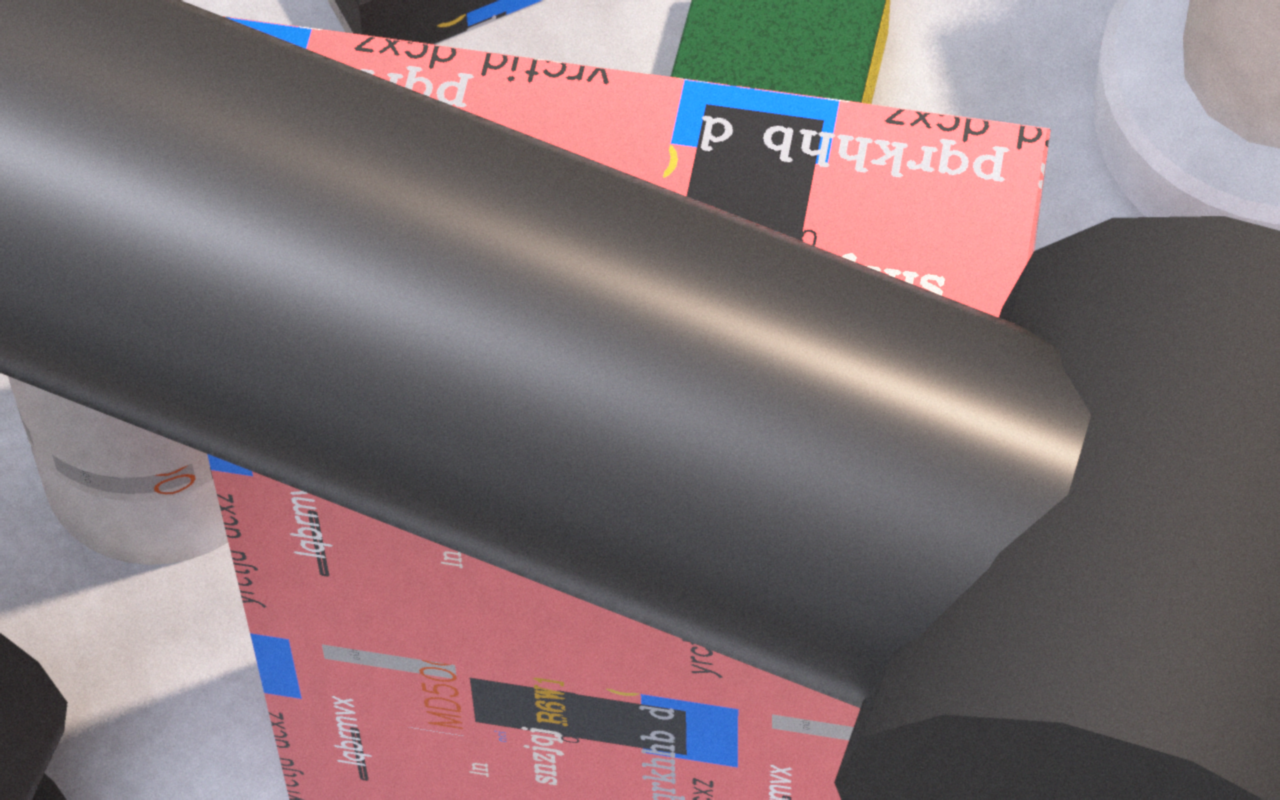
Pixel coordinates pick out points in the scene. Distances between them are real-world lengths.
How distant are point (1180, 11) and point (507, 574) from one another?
1.232ft

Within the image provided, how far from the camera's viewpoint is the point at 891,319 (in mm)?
624

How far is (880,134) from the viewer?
2.713 feet

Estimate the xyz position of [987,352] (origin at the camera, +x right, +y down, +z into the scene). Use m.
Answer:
(0.060, -0.008, 0.625)

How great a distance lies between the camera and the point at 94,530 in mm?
1119

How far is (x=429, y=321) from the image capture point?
24.04 inches

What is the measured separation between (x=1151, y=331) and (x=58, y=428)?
0.515 meters

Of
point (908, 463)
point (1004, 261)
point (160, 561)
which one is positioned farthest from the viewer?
point (160, 561)

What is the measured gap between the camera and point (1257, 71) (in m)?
1.133

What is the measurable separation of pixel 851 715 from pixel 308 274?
1.273ft

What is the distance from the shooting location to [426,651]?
0.981 m

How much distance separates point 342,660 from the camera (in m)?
0.995

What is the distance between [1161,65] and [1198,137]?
0.031m

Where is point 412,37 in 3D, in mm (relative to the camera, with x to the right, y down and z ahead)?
(-77, -123, 1224)

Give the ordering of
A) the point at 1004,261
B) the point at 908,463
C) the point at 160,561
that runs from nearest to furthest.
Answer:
the point at 908,463
the point at 1004,261
the point at 160,561

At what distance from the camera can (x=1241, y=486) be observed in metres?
0.604

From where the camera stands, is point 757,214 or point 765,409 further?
point 757,214

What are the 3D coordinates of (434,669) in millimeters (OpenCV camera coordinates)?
(-56, 74, 989)

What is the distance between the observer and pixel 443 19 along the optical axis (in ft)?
4.016

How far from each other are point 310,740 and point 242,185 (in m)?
0.453

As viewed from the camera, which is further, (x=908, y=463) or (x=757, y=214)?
(x=757, y=214)

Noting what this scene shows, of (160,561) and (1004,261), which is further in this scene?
(160,561)

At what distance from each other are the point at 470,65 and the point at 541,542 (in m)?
0.239
